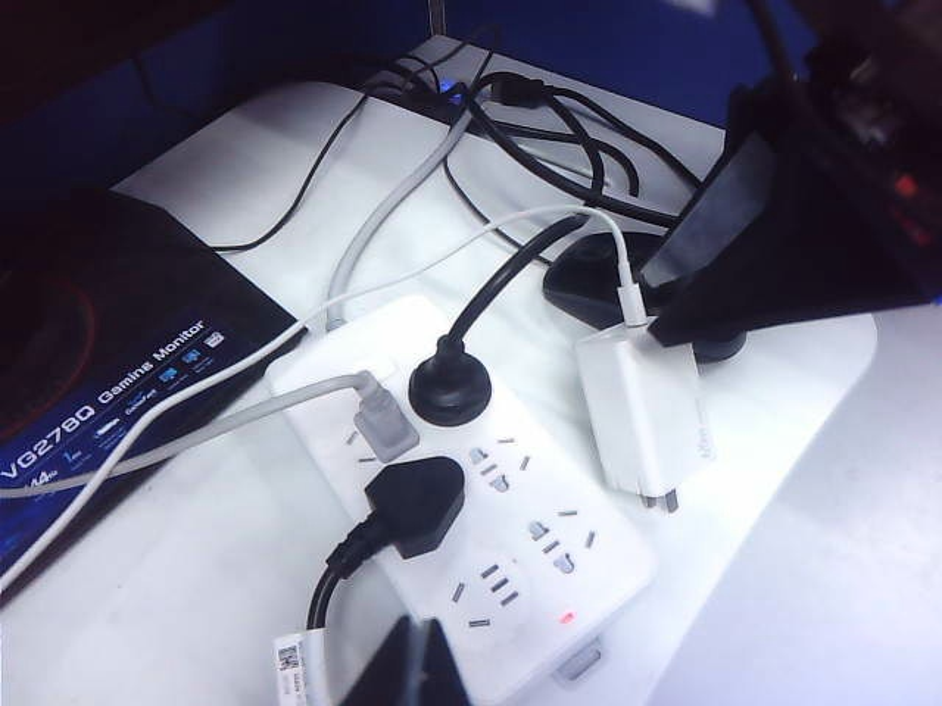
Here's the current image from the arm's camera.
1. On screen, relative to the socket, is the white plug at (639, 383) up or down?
Up.
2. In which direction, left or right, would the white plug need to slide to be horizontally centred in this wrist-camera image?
Left.
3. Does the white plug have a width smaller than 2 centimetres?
No.
